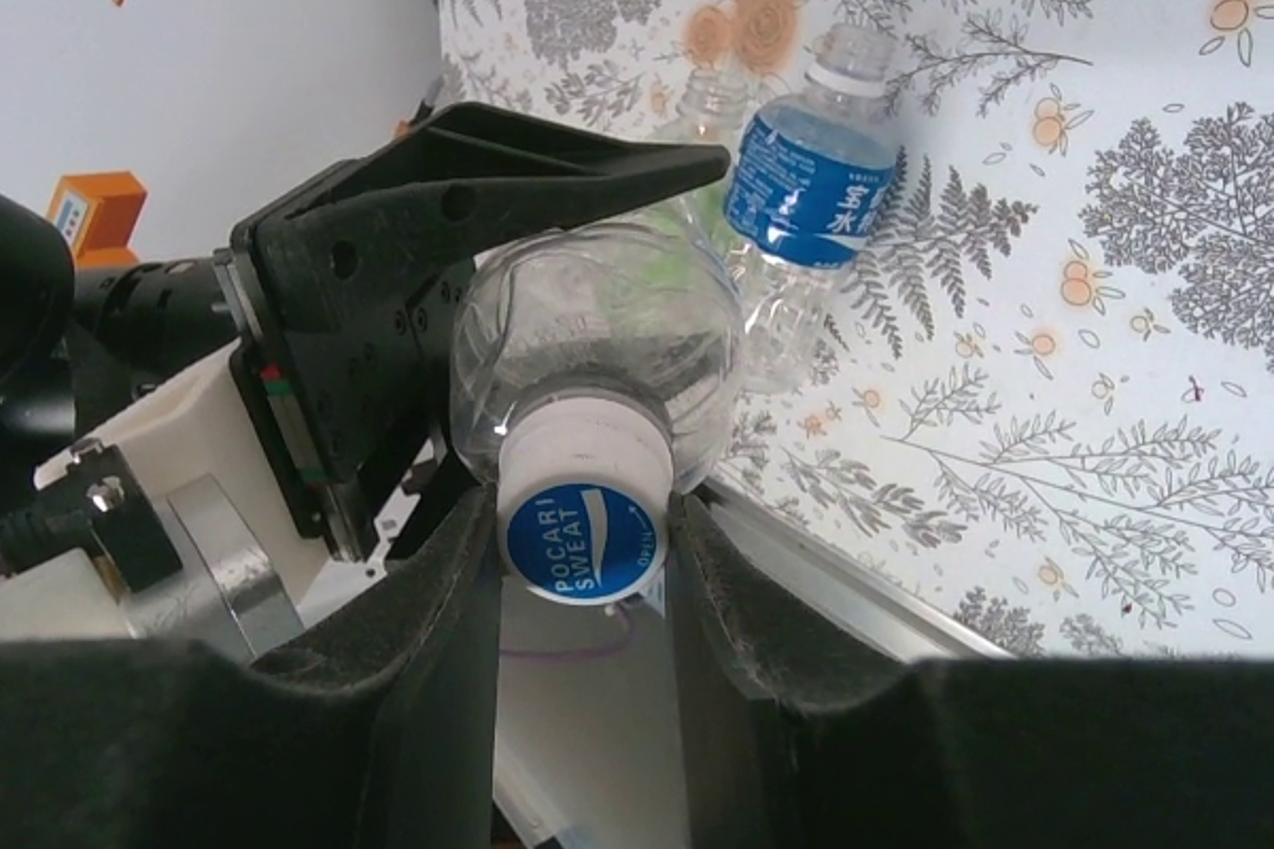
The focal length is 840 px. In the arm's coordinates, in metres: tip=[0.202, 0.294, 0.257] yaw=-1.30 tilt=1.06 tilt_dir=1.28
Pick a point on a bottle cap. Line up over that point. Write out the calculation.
Bottle cap: pixel (587, 463)
Spot straight below the gripper: (1209, 309)
Error right in the image: about 0.007 m, after correcting for the viewing angle (in raw pixels, the point is left of the landing spot)
Error up in the image: about 0.013 m, after correcting for the viewing angle (in raw pixels, the point is below the landing spot)
Image right, in the arm's axes = (cos(yaw), sin(yaw)) = (cos(-1.30), sin(-1.30)) = (0.267, -0.964)
Image up, in the arm's axes = (-sin(yaw), cos(yaw)) = (0.964, 0.267)
Move = error right * image right + error up * image up = 0.007 * (0.267, -0.964) + 0.013 * (0.964, 0.267) = (0.014, -0.003) m
Target = tip + move = (0.202, 0.294) + (0.014, -0.003) = (0.216, 0.291) m
Distance to move = sqrt(0.014^2 + (-0.003)^2) = 0.014 m
Lined up before moving (within 0.02 m)? 0.014 < 0.02, so yes
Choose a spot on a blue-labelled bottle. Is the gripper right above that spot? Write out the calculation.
Blue-labelled bottle: pixel (818, 151)
Spot straight below the gripper: (1209, 309)
Error right in the image: about -0.125 m
Error up in the image: about 0.042 m
Image right, in the arm's axes = (cos(yaw), sin(yaw)) = (cos(-1.30), sin(-1.30)) = (0.267, -0.964)
Image up, in the arm's axes = (-sin(yaw), cos(yaw)) = (0.964, 0.267)
Move = error right * image right + error up * image up = -0.125 * (0.267, -0.964) + 0.042 * (0.964, 0.267) = (0.007, 0.132) m
Target = tip + move = (0.202, 0.294) + (0.007, 0.132) = (0.209, 0.426) m
Distance to move = sqrt(0.007^2 + 0.132^2) = 0.132 m
Lined up (within 0.02 m)? 0.132 >= 0.02, so no
